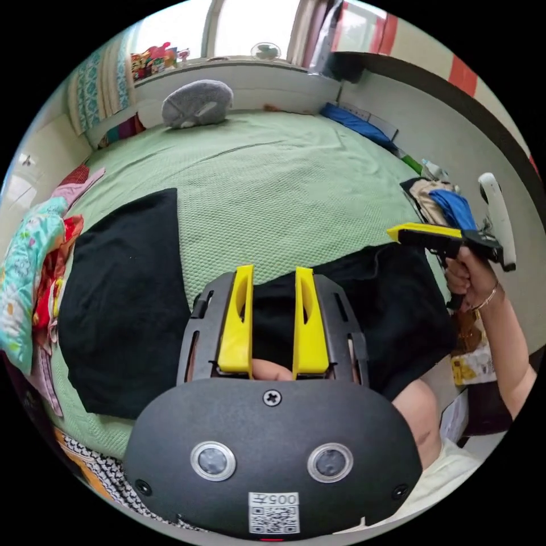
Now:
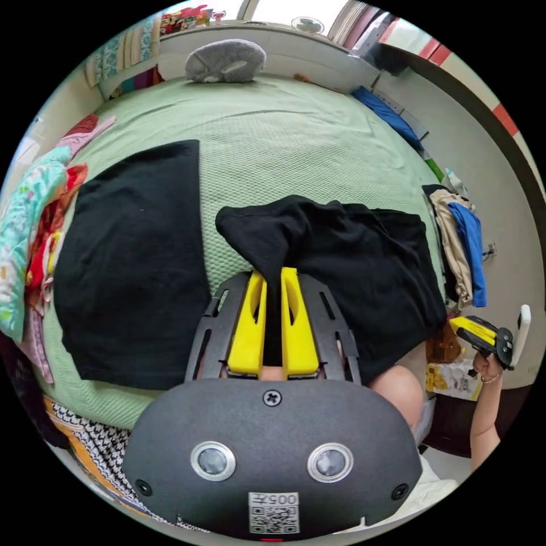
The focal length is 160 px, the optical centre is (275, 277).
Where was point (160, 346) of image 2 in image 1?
[152, 381]
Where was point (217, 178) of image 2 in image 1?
[194, 221]
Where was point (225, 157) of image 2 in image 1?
[200, 200]
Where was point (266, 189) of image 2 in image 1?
[239, 223]
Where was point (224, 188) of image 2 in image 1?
[201, 229]
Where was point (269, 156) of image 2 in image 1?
[240, 191]
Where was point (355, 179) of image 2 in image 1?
[328, 195]
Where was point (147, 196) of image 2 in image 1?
[134, 245]
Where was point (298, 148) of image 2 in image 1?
[268, 178]
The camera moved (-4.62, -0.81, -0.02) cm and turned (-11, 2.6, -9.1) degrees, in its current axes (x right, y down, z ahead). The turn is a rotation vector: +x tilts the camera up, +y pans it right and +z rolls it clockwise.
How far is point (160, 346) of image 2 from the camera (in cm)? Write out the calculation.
Same point in image 1: (152, 381)
Lens distortion: too large to triangulate
Estimated depth: about 17.5 cm
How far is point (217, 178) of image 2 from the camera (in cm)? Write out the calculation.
Same point in image 1: (194, 221)
Lens distortion: too large to triangulate
Estimated depth: about 26.4 cm
